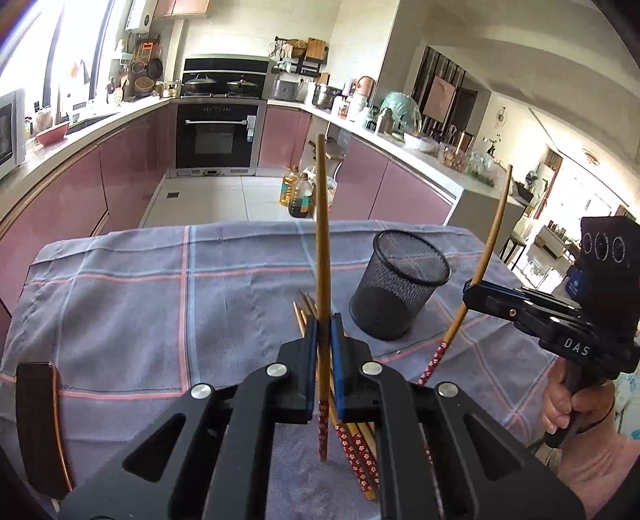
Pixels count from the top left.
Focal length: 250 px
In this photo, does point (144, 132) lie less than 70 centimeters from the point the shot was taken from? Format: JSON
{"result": false}
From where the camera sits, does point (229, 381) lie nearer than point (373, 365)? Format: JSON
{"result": false}
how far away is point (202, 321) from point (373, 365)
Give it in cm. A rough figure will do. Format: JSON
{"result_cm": 20}
